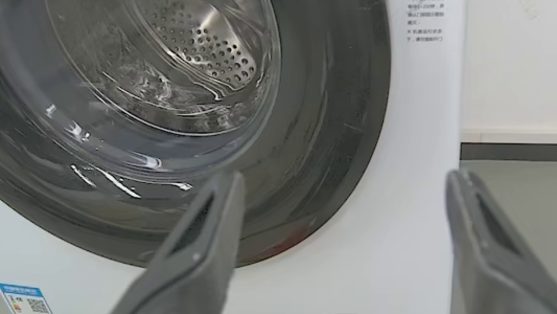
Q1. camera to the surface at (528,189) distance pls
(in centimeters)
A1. 100.0

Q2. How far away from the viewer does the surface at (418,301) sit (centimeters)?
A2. 57.1

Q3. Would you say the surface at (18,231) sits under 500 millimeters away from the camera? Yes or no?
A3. No

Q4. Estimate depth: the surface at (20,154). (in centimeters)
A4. 57.9

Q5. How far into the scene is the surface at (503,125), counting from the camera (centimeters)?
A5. 105.7

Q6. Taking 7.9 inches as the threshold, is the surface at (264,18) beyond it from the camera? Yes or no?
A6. Yes

